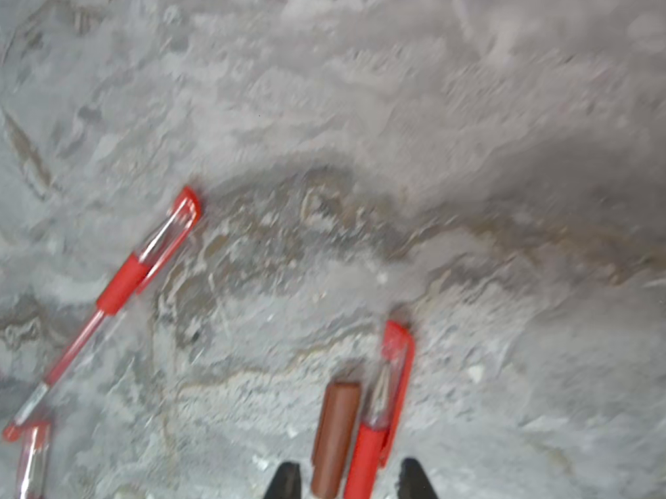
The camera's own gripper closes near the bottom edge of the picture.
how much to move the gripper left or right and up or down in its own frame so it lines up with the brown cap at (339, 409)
Go 0.6 cm left and 4.1 cm down.
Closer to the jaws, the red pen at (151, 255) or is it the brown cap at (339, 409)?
The nearer one: the brown cap.
